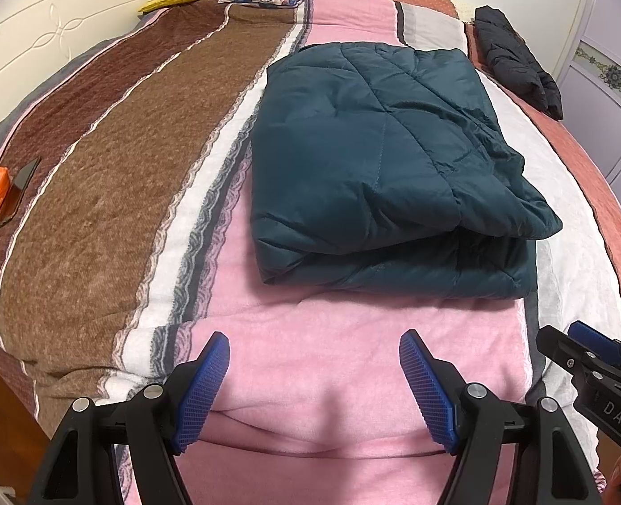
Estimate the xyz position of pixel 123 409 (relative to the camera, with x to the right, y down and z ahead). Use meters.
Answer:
(-0.059, 0.048, 0.061)

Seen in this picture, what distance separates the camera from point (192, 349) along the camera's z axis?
190 millimetres

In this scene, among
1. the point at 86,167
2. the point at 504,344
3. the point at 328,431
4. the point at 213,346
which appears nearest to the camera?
the point at 213,346

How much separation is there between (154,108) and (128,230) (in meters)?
0.267

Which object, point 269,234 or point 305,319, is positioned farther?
point 305,319

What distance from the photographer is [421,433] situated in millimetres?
188

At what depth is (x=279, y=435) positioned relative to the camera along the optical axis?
0.590 ft

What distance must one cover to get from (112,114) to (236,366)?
49.8 centimetres

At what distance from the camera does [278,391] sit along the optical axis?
7.39 inches

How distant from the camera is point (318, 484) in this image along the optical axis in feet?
0.506

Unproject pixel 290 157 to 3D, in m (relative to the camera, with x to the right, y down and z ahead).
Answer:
(-0.013, -0.063, 0.176)

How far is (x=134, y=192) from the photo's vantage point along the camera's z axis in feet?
0.875

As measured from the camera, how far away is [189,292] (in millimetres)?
223

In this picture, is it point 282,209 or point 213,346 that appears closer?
point 213,346

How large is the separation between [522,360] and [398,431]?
155 millimetres

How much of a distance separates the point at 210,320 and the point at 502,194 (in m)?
0.236

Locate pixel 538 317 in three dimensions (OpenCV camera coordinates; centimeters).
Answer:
(26.8, 7.2, 23.6)

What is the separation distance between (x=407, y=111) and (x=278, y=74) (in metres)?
0.159

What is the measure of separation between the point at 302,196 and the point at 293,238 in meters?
0.026

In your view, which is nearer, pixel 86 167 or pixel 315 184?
pixel 315 184

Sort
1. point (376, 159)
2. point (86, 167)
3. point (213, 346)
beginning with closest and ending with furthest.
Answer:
point (213, 346), point (376, 159), point (86, 167)

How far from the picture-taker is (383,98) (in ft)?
0.613

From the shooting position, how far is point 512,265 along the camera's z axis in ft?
0.677
